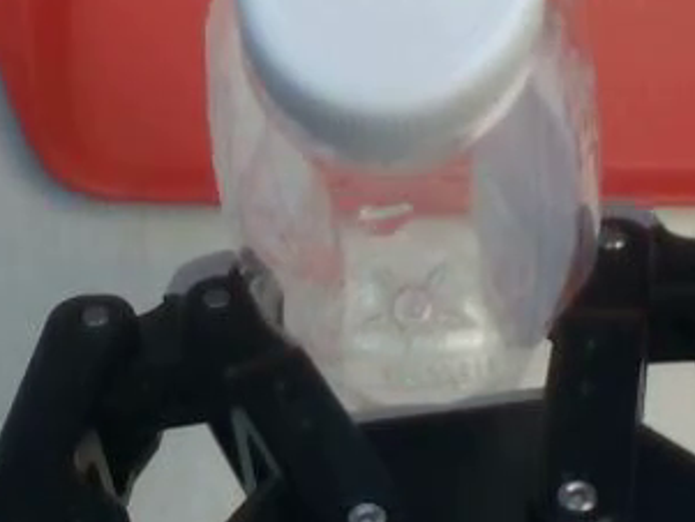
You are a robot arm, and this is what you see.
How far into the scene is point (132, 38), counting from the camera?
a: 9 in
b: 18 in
b
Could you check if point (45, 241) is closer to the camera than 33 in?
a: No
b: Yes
b
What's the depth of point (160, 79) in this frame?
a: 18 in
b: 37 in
a
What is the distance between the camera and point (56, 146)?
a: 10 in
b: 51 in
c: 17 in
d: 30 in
c
